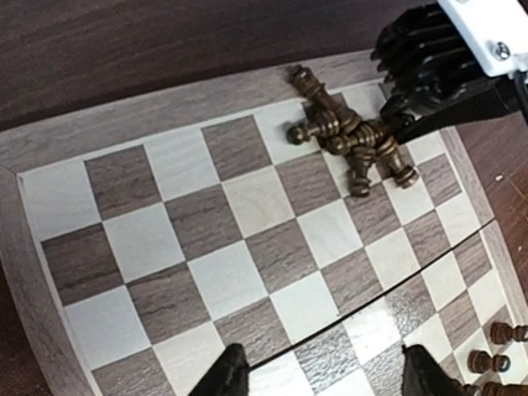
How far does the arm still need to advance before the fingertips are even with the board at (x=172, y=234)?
Around 8.5 cm.
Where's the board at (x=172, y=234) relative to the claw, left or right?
Left.
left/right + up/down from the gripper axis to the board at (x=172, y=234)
Left by 7.1 cm, then down by 2.4 cm.
